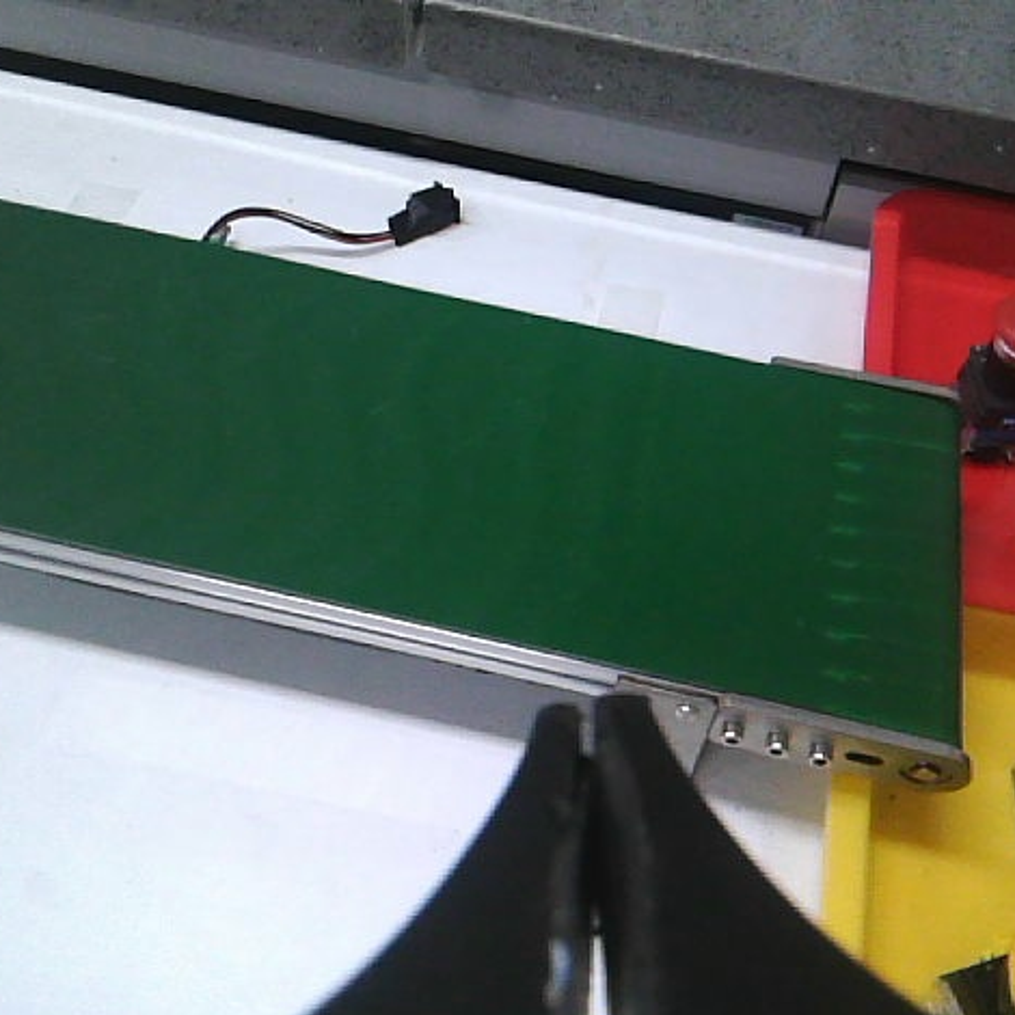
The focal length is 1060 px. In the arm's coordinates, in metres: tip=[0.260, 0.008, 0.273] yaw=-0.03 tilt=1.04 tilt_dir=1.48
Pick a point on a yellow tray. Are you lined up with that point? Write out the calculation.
Yellow tray: at (903, 916)
Going straight down, the gripper lands: below the picture
Gap right in the picture ≈ 0.126 m
Gap up in the picture ≈ 0.070 m
Picture right, in the arm's axes = (cos(yaw), sin(yaw)) = (cos(-0.03), sin(-0.03)) = (1.000, -0.030)
Picture up, in the arm's axes = (-sin(yaw), cos(yaw)) = (0.030, 1.000)
Move = gap right * picture right + gap up * picture up = 0.126 * (1.000, -0.030) + 0.070 * (0.030, 1.000) = (0.128, 0.066) m
Goal = tip + move = (0.260, 0.008) + (0.128, 0.066) = (0.388, 0.074) m
Length of the move = sqrt(0.128^2 + 0.066^2) = 0.144 m
Lined up (within 0.02 m)? 0.144 >= 0.02, so no
